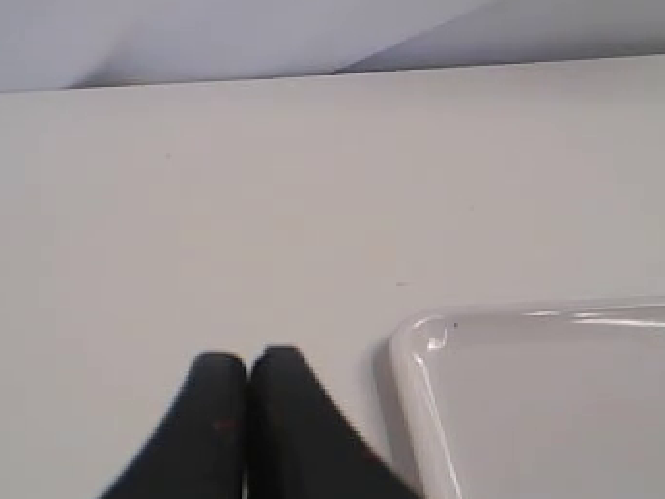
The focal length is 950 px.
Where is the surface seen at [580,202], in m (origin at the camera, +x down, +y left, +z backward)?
(-0.026, -0.132, -0.526)

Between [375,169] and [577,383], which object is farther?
[375,169]

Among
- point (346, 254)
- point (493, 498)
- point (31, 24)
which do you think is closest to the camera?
point (493, 498)

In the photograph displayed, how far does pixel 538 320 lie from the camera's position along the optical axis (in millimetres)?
440

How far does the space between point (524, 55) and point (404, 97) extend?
108 millimetres

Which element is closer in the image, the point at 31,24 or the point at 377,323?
the point at 377,323

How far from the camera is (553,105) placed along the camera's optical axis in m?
0.629

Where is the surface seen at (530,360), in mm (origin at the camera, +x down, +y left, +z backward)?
(47, -84, -422)

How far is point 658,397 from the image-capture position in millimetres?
404

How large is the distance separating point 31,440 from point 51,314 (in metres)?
0.084

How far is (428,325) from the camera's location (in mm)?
435

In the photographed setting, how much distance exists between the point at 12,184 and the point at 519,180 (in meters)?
0.298

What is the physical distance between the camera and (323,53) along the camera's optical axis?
674 mm

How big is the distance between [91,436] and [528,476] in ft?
0.562

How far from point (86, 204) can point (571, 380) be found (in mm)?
283

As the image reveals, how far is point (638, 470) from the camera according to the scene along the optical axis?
1.222 feet

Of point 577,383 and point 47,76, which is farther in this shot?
point 47,76

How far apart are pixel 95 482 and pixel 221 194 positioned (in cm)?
21.6

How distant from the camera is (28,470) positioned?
371 millimetres

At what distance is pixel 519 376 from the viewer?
41.4 centimetres

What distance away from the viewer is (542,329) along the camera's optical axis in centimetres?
43.9

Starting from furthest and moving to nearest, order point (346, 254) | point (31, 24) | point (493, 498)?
point (31, 24)
point (346, 254)
point (493, 498)

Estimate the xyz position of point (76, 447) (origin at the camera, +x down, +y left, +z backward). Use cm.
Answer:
(8.0, 10.3, -38.0)
